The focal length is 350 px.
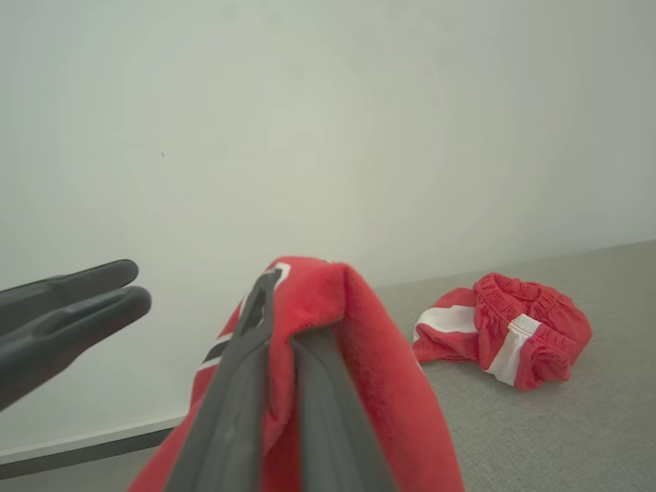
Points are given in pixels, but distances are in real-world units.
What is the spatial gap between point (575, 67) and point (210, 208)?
2.426ft

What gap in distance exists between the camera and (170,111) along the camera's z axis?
52.8 cm

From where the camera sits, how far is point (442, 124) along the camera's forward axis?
671 mm

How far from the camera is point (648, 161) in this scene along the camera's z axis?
848 millimetres

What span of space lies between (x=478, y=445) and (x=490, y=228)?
1.859 feet

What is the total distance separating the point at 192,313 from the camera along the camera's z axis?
0.623m

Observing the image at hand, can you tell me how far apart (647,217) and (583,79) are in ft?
1.369

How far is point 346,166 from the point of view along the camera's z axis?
638mm

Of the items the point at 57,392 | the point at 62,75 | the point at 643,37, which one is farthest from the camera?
the point at 643,37

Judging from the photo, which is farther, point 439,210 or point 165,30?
point 439,210

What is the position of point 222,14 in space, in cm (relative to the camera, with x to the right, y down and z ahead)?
(-15.3, -33.6, 51.6)

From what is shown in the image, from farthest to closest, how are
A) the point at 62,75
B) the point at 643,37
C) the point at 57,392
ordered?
the point at 643,37 → the point at 57,392 → the point at 62,75

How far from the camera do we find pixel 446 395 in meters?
0.337

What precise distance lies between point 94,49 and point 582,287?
75.7cm

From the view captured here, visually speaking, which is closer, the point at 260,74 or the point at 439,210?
the point at 260,74

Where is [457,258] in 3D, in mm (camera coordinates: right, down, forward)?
(274, 27, 767)

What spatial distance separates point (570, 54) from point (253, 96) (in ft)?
1.983

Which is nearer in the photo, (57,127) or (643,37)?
(57,127)

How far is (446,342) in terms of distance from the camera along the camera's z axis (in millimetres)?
361

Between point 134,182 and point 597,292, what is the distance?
2.247 ft

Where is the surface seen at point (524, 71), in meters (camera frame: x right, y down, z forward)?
(0.359, -0.320, 0.690)

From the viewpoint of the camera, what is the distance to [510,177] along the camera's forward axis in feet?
2.454

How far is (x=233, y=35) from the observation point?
52.9 cm
